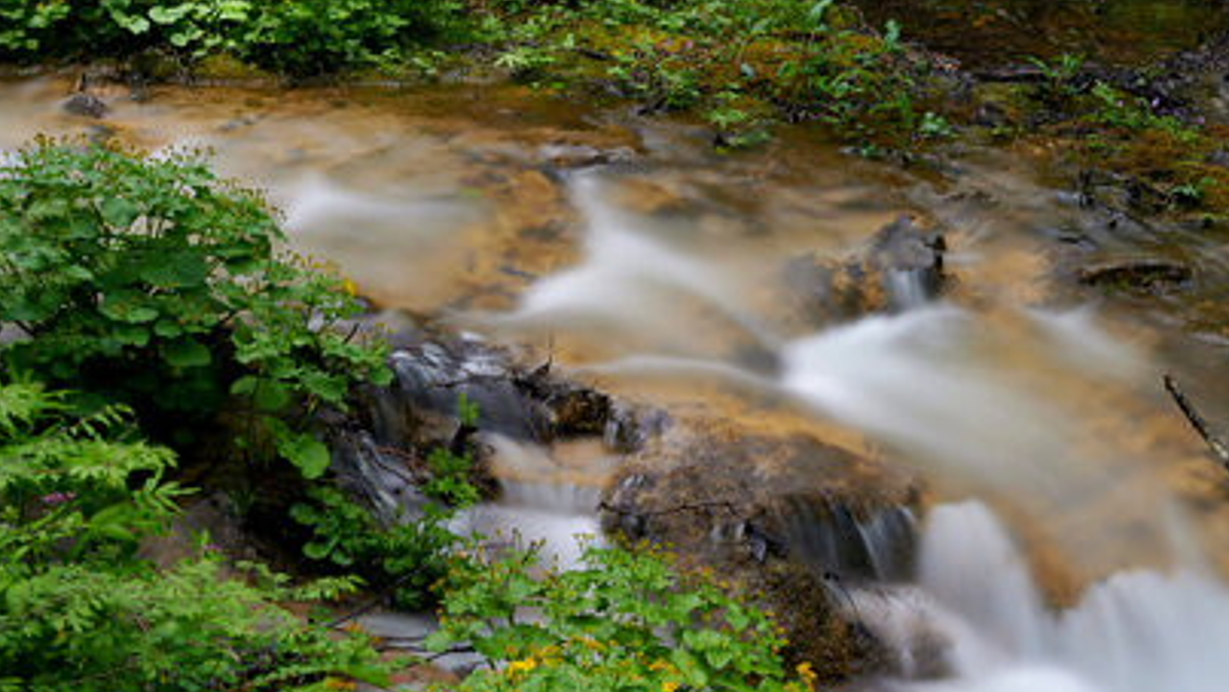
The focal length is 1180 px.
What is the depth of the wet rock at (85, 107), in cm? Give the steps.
Edge pixels: (63, 101), (110, 110)
Real size ~ 26.5 cm
Size in pixels = sqrt((110 - 63)**2 + (110 - 101)**2) = 48 px
Depth = focal length * real size / size in pixels = 1180 * 26.5 / 48 = 651.5 cm
